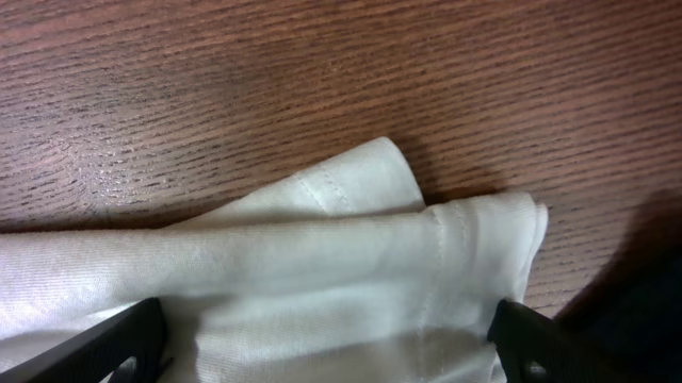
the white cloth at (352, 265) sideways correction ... right by 0.4 cm
